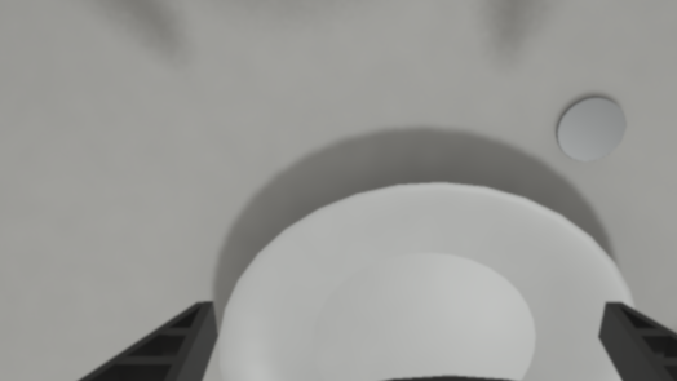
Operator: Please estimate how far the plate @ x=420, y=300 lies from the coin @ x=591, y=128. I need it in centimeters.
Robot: approx 9.3cm
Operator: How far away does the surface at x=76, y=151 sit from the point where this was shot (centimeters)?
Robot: That's 21.4cm.
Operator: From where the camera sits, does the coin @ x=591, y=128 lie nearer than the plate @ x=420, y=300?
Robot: yes
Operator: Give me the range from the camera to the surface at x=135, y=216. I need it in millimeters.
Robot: 225mm.
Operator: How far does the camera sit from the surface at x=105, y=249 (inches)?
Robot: 9.1in or so.
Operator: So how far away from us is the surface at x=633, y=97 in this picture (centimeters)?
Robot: I'd estimate 19.2cm.
